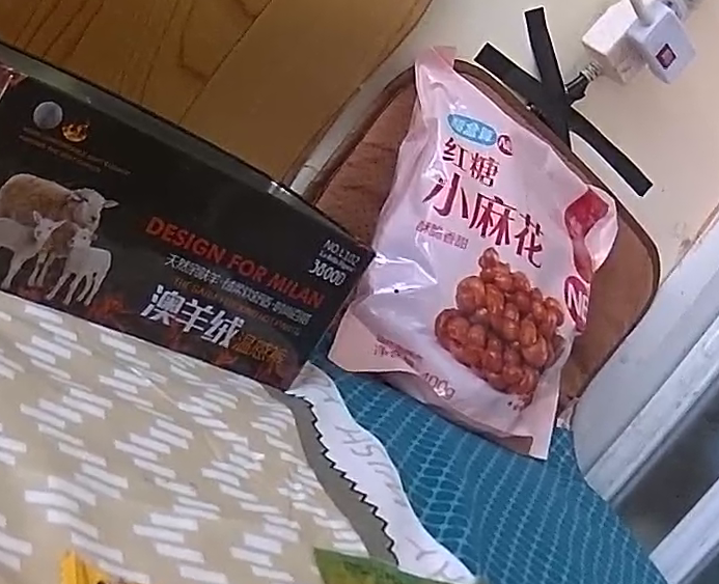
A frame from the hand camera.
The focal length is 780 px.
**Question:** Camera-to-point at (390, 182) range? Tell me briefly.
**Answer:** Its depth is about 54.8 centimeters.

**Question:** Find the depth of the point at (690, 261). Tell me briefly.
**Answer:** That's 73.6 centimeters.

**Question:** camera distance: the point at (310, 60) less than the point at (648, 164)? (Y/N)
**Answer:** Y.

